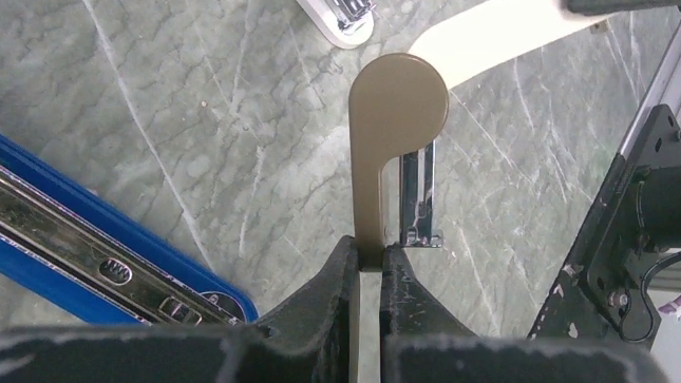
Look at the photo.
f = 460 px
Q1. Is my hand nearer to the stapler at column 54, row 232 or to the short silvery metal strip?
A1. The short silvery metal strip.

